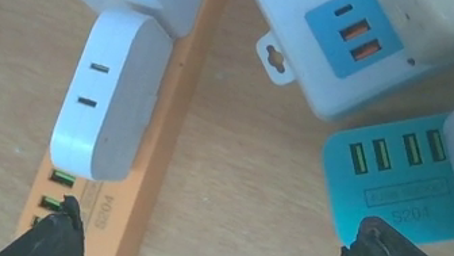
Is it left or right that the teal strip at (392, 176) needs to move in order to be horizontally centred in the image? Answer: left
Without touching the camera, which way should the orange strip at (138, 193) be moved sideways so that it's centred horizontally in the frame? Answer: right
